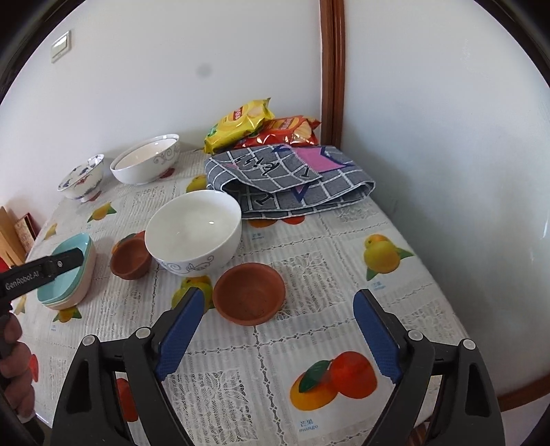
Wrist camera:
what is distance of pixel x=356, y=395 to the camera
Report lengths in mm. 147 mm.
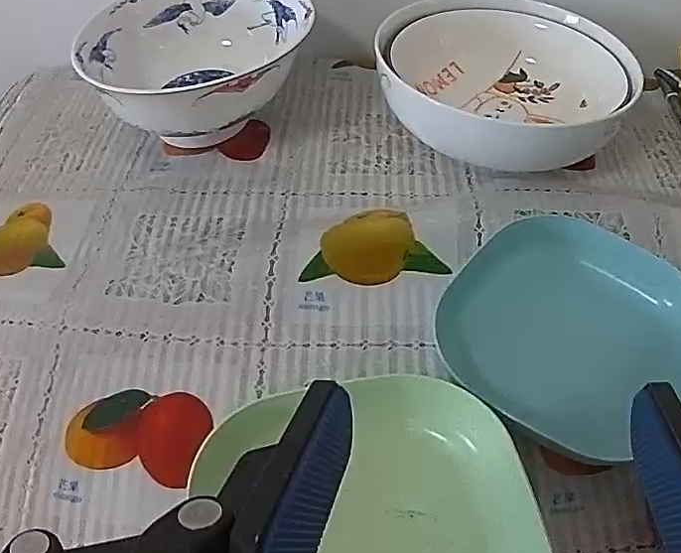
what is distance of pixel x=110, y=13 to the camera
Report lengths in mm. 433 mm.
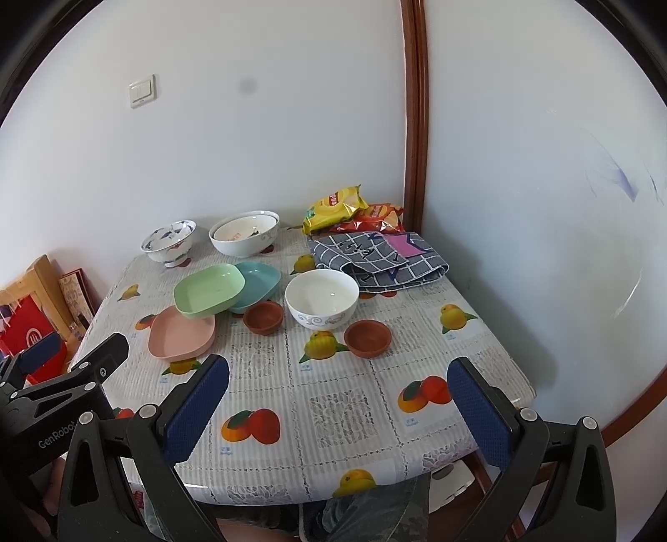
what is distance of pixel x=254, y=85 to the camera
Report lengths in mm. 529 mm.
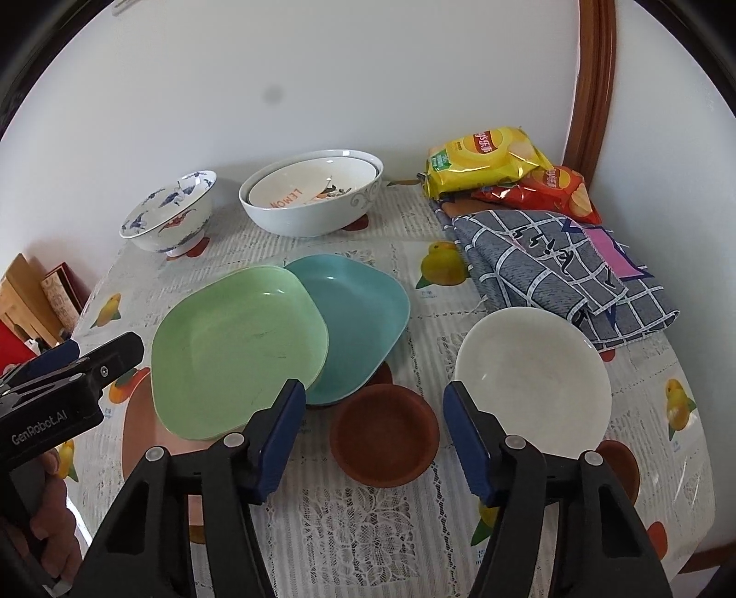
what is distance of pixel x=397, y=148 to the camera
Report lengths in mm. 434 mm.
